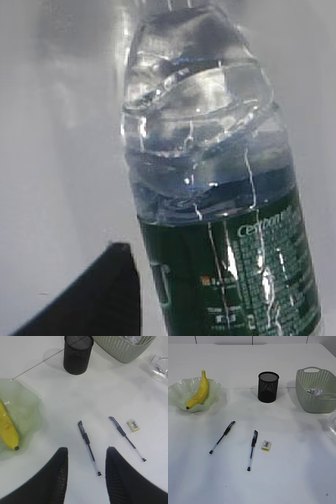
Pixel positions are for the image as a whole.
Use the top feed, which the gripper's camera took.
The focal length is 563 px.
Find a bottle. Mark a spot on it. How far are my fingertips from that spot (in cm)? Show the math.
Where the fingertips would meet: at (247, 257), depth ≈ 12.1 cm
Bottle: at (221, 242), depth ≈ 18.6 cm
Forward = object depth − fingertip depth = 18.6 − 12.1 = 6.5 cm
Right of the fingertips ≈ -0.9 cm
Down from the fingertips ≈ 0.9 cm
Total distance = √(forward² + right² + down²) = √(6.5² + (-0.9)² + 0.9²) = 6.6 cm
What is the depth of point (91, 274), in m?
0.101
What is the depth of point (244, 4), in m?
0.231
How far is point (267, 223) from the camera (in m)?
0.191
